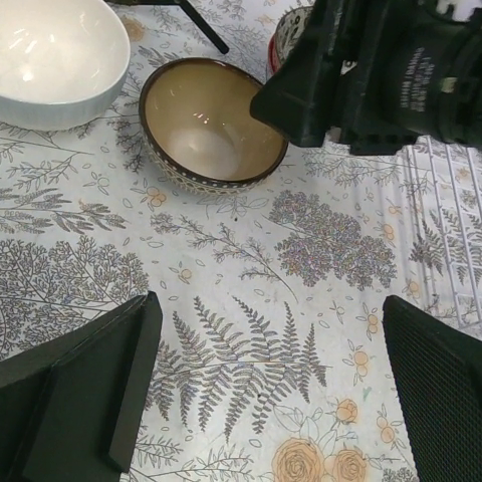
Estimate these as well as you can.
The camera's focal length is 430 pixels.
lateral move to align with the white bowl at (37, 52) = 17.4 centimetres to the left
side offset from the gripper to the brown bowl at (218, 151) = 4.8 centimetres to the left
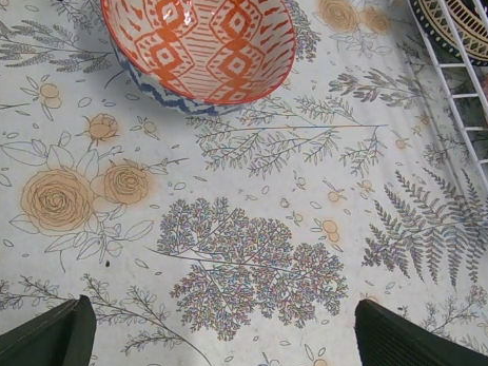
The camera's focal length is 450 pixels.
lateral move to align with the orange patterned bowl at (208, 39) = 1.2 centimetres to the left
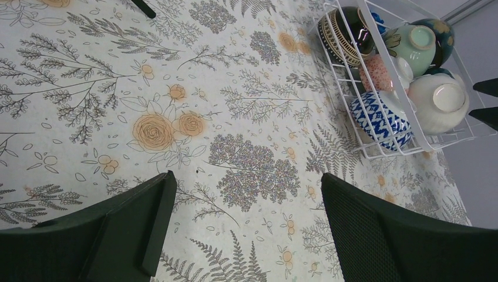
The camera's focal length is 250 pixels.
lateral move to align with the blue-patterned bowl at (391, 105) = 22.2 centimetres to the right
